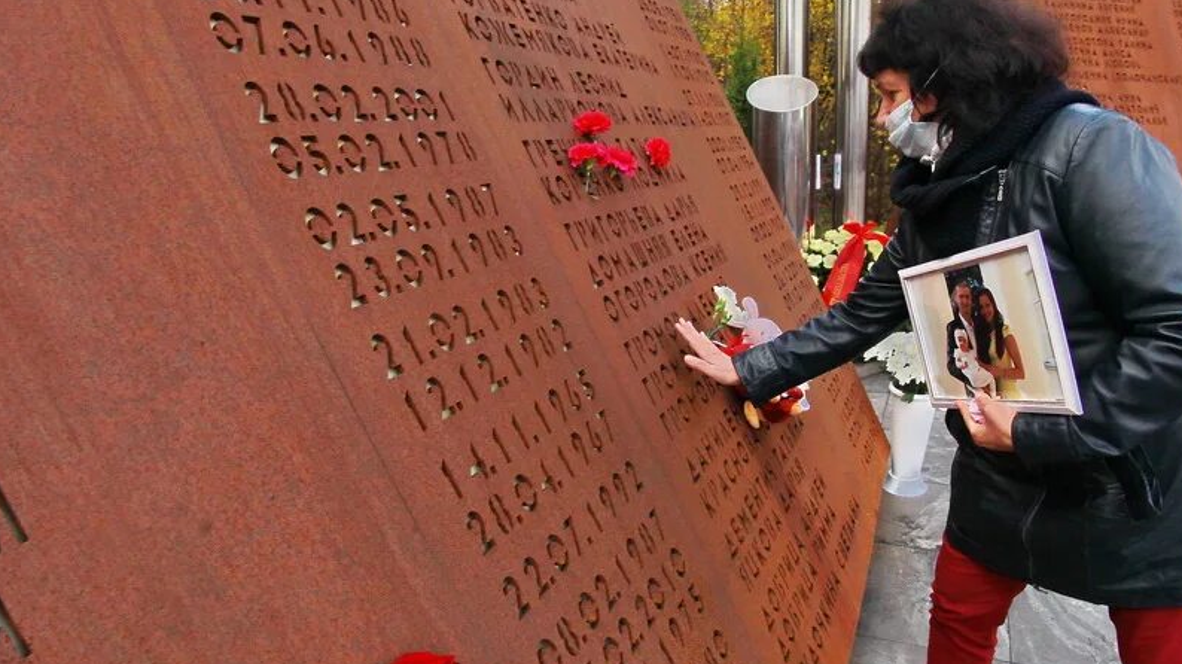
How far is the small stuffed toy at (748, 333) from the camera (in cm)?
237.9
